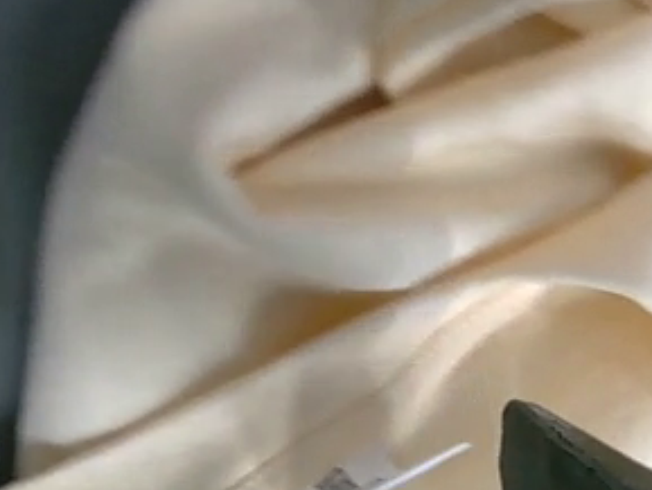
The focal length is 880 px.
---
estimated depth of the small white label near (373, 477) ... 17.0 centimeters.
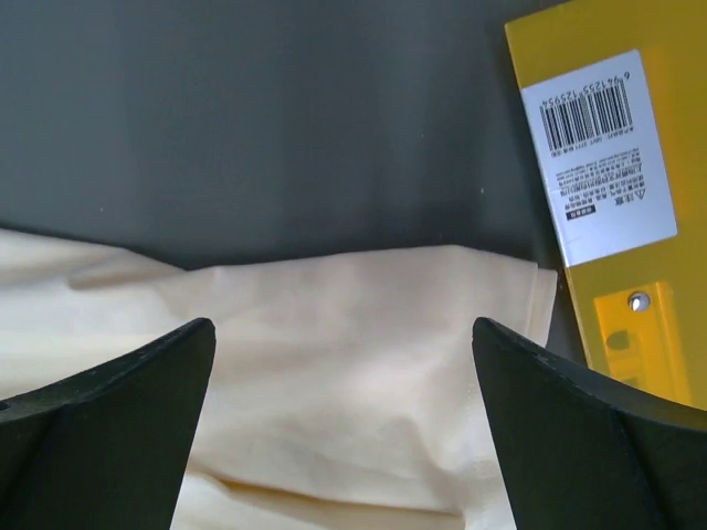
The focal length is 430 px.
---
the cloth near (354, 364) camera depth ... 21.0 centimeters.
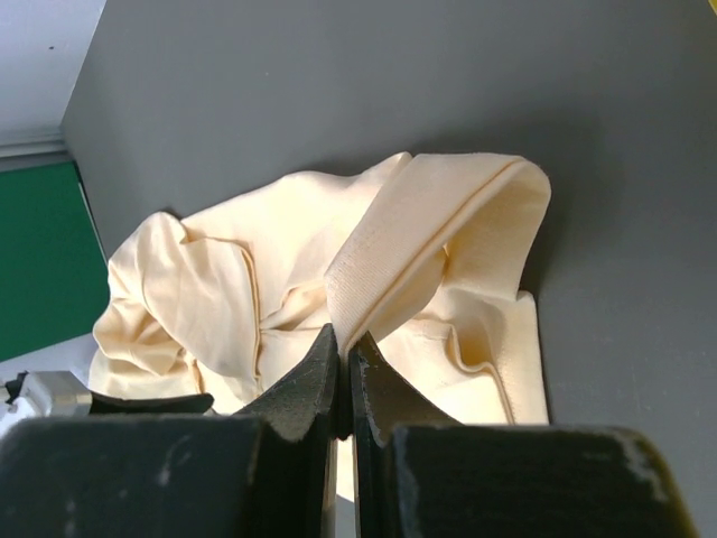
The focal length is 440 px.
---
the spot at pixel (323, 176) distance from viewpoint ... 26.0 centimeters.
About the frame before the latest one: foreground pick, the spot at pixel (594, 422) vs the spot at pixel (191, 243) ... The spot at pixel (594, 422).
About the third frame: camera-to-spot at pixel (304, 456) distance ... 4.2 centimeters.
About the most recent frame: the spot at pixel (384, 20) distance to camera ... 20.2 centimeters.
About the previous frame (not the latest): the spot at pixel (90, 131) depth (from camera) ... 19.7 centimeters.
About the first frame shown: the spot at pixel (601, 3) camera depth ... 15.0 centimeters.
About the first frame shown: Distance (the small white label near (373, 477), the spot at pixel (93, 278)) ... 6.7 centimeters.
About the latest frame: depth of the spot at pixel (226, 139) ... 33.8 centimeters.
